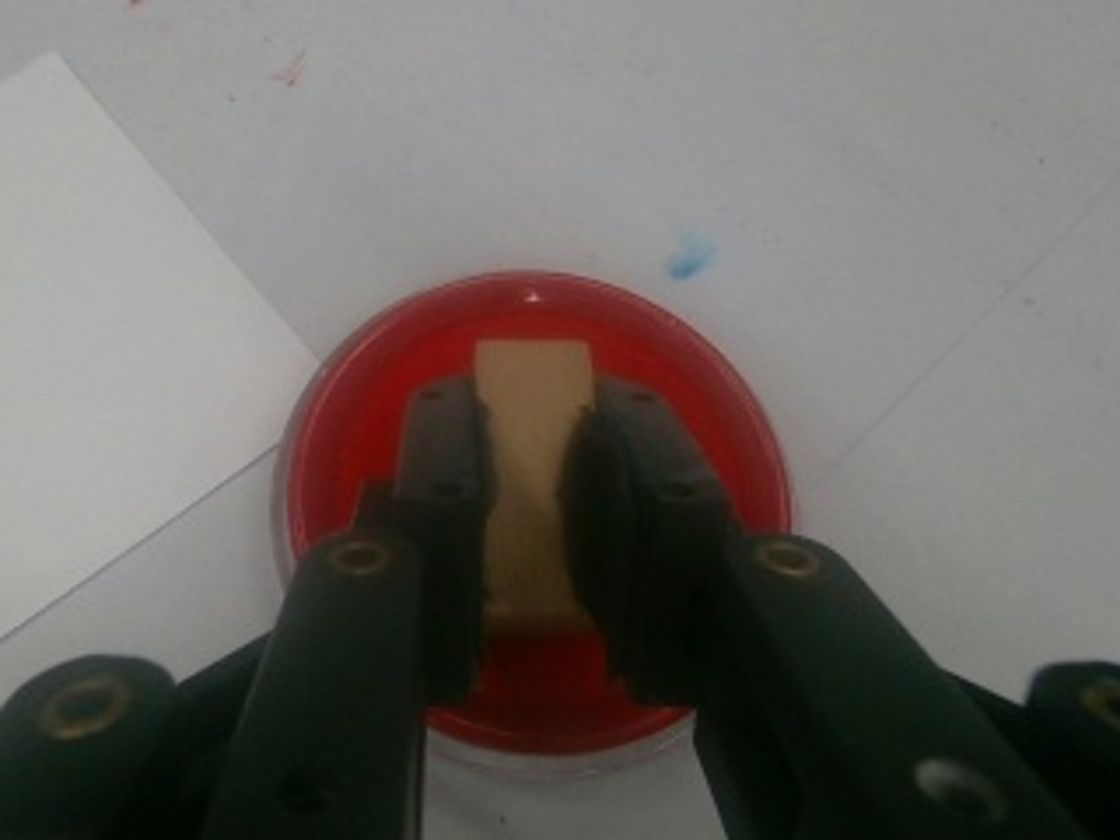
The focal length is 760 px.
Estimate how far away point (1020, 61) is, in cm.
17.8
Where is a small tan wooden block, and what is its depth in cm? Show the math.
Location: (533, 376)
Edge pixels: (535, 341), (535, 635)
Apparent span = 635 − 341 = 294 px
Physical span ≈ 3.8 cm
Depth = focal length × physical span / apparent span = 760 × 3.8 / 294 = 9.8 cm
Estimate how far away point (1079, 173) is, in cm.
16.5
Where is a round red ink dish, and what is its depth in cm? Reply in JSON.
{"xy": [547, 719], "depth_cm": 10.0}
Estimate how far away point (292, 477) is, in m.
0.112
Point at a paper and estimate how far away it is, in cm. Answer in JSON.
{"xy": [19, 365], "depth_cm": 13.5}
